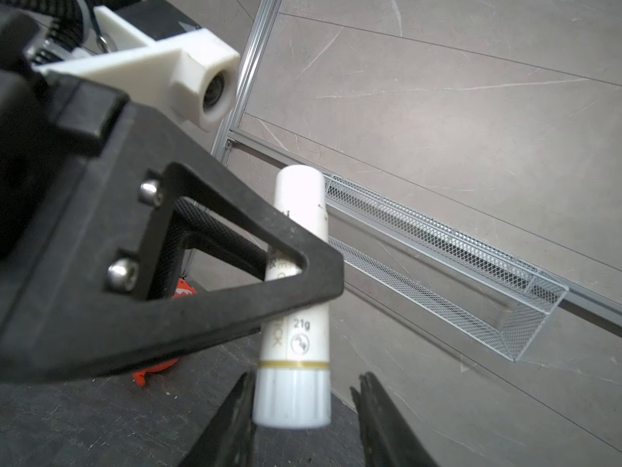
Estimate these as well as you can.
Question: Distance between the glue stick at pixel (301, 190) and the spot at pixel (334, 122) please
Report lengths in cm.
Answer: 58.5 cm

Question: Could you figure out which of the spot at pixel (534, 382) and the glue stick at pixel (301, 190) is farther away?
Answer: the spot at pixel (534, 382)

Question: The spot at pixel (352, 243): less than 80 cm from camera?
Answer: yes

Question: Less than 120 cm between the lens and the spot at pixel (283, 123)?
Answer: yes

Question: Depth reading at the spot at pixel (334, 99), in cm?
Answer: 64.2 cm

